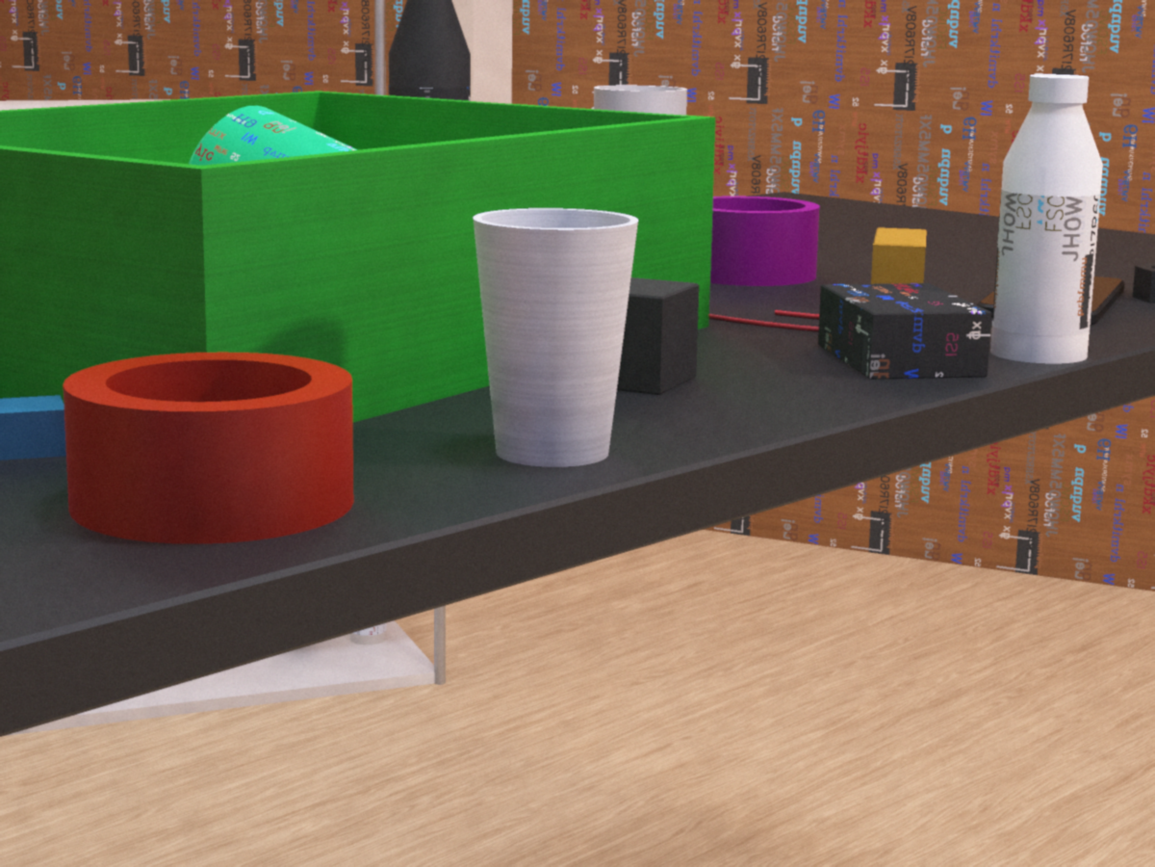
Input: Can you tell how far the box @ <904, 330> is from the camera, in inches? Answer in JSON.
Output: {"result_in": 38.2}
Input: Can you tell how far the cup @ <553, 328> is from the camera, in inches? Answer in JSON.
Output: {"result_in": 30.4}
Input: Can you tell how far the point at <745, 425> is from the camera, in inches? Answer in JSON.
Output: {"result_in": 34.3}
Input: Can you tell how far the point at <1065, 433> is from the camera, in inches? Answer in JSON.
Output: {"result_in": 128.4}
